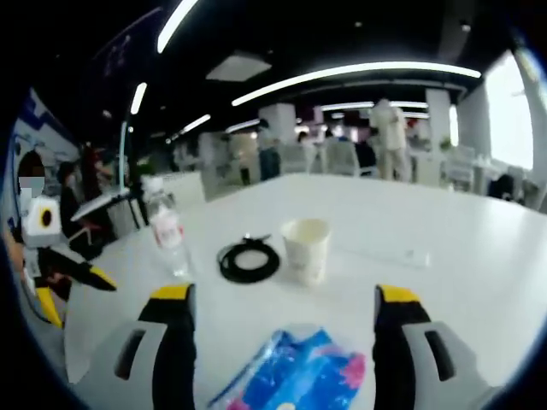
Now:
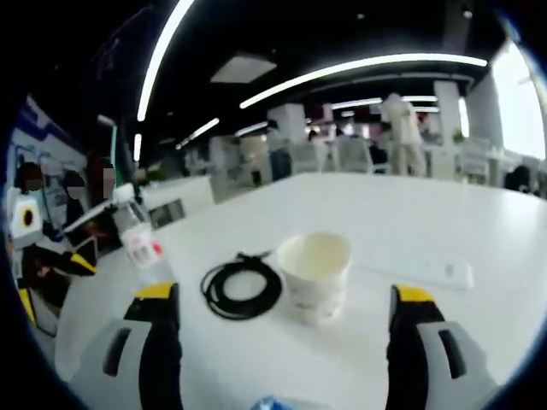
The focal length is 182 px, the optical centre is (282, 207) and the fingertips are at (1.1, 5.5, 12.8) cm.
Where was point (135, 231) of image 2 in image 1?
[162, 216]
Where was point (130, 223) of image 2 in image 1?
[157, 208]
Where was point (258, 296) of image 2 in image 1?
[261, 267]
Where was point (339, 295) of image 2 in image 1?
[323, 260]
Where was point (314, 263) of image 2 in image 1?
[305, 235]
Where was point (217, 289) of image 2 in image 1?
[229, 261]
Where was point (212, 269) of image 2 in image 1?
[223, 248]
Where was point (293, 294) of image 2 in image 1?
[290, 258]
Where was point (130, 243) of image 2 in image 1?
[158, 225]
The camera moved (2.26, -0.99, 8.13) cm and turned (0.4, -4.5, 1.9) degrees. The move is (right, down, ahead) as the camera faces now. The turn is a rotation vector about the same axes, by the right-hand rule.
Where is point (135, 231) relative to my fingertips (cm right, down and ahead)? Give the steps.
Match in image 1: (162, 216)
Lens distortion: too large to triangulate
Depth by eye ≈ 17.7 cm
Right of the camera ≈ -19.1 cm
Down from the camera ≈ 3.2 cm
From the fingertips = (right, down, depth) − fingertips = (-19.1, 3.2, 17.7) − (1.1, 5.5, 12.8) = (-20.2, -2.3, 4.9) cm
Between the fingers? no
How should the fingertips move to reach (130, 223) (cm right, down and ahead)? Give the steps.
Match in image 1: (157, 208)
Lens distortion: too large to triangulate
Depth by eye ≈ 17.4 cm
Right of the camera ≈ -19.8 cm
Down from the camera ≈ 2.1 cm
From the fingertips = (right, down, depth) − fingertips = (-19.8, 2.1, 17.4) − (1.1, 5.5, 12.8) = (-20.9, -3.4, 4.6) cm
Between the fingers? no
